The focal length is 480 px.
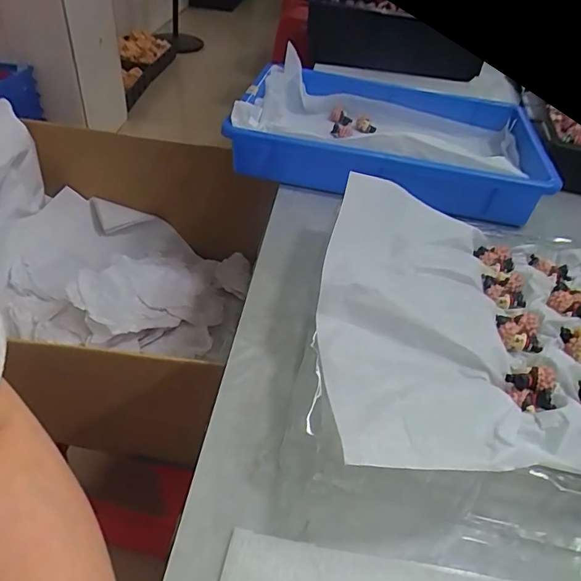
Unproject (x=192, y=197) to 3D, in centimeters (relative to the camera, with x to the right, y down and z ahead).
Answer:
(-15.4, -14.7, 75.2)

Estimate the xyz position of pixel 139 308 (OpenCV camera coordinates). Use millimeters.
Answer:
(-198, 23, 627)

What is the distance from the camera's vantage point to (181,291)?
26.71 inches

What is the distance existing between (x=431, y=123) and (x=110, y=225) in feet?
1.764

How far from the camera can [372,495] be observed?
0.289 metres

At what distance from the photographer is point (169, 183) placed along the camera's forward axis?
752mm

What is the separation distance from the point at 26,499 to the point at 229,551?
4.15 inches

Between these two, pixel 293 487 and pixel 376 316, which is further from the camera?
pixel 376 316

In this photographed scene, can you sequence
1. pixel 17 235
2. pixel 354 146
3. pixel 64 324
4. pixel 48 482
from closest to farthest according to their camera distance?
pixel 48 482 < pixel 354 146 < pixel 64 324 < pixel 17 235

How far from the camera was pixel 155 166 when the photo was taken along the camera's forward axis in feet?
2.423

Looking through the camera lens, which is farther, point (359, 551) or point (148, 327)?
point (148, 327)

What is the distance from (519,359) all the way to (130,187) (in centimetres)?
65.4

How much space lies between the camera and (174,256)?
77.2 cm

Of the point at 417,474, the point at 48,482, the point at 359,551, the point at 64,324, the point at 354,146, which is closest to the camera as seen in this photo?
the point at 48,482

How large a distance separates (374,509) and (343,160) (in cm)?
36.6

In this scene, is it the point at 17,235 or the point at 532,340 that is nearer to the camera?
the point at 532,340

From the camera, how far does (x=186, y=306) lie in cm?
67.0

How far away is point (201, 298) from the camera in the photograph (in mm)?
695

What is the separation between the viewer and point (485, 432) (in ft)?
0.886

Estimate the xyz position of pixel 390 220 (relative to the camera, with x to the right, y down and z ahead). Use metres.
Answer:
(0.088, -0.061, 0.418)

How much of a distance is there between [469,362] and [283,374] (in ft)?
0.431

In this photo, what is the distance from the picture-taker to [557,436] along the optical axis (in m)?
0.290

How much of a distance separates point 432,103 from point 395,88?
5.7 cm
